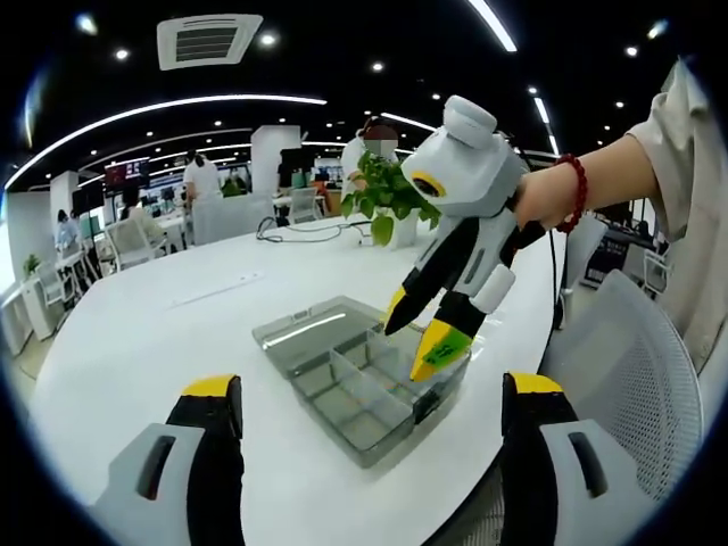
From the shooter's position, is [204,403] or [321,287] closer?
[204,403]

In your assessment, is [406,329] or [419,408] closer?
[419,408]

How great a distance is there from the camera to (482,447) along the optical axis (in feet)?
0.530

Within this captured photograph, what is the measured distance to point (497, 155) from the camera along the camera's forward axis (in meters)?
0.127

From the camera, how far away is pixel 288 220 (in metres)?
2.945

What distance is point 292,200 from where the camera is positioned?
288.8 cm

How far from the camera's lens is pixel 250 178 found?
4632mm

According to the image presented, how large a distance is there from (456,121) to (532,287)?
50.0 centimetres

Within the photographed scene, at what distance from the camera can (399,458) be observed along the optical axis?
163 millimetres

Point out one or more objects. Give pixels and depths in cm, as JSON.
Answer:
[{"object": "box", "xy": [320, 342], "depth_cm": 28.4}]

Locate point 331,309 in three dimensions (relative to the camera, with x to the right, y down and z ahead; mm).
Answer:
(-58, 58, 360)

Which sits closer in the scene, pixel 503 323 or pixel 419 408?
pixel 419 408

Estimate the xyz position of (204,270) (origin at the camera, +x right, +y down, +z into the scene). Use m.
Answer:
(-0.505, -0.006, 0.607)

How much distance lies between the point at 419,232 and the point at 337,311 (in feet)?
2.285

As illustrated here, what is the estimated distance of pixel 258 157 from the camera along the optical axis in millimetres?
4560

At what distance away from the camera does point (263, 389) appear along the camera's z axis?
23.7 centimetres

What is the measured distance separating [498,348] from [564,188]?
24.0 cm

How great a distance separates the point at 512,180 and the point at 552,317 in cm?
35.5
